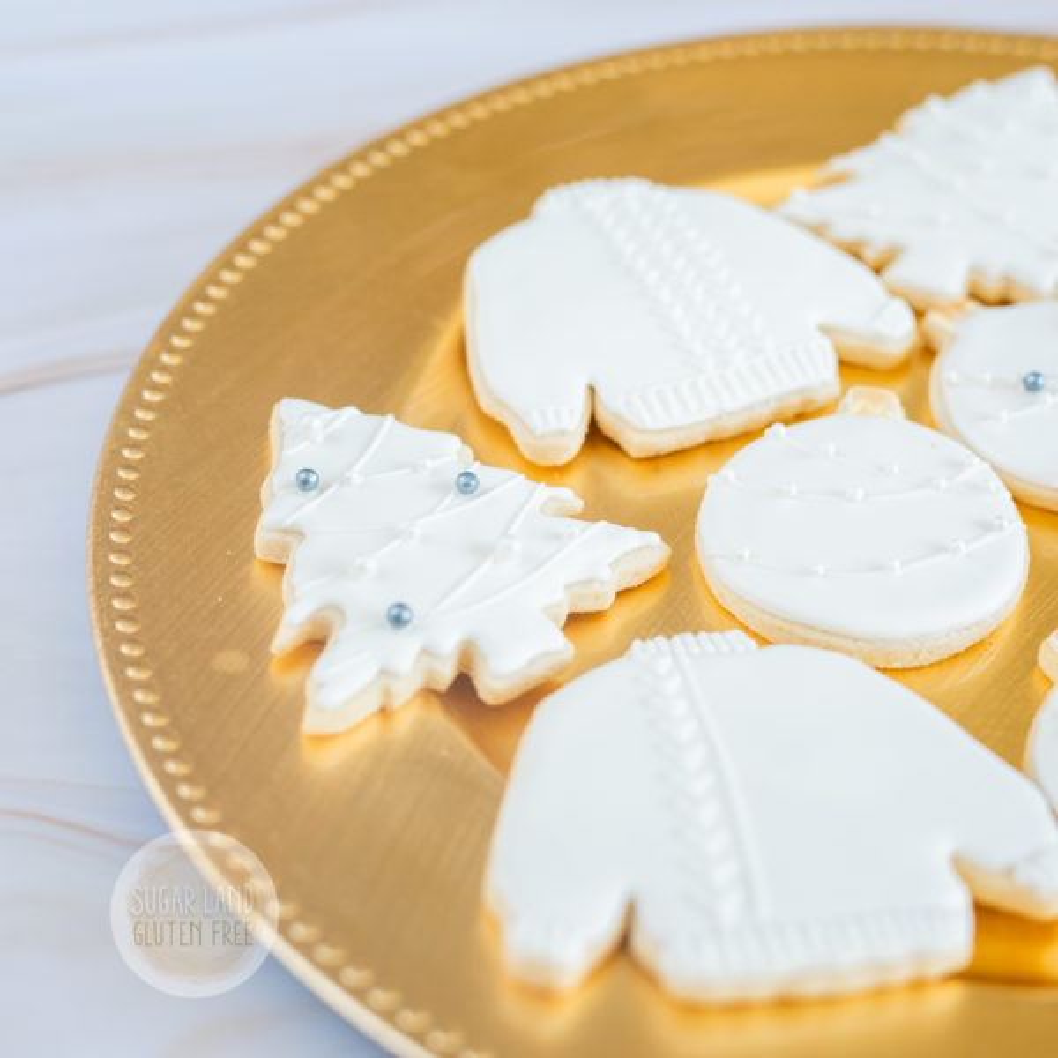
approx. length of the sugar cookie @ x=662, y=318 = 10 cm
